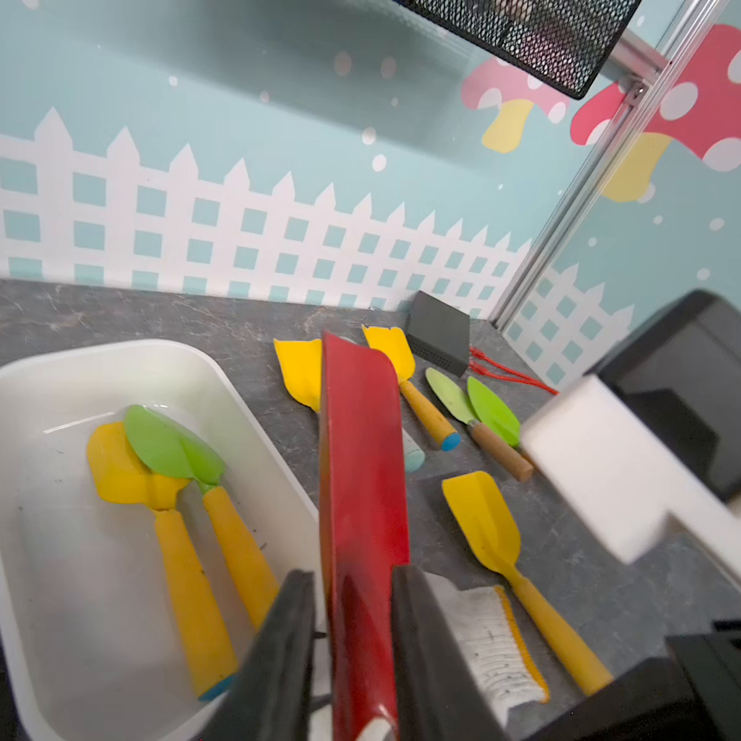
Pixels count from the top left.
Prompt: lateral offset of the yellow shovel at <128, 482> from the gripper fingers?
Response: 0.150 m left.

Prompt: What forward advance puts the fingertips level with the yellow shovel at <128, 482>?
Response: 0.156 m in the pointing direction.

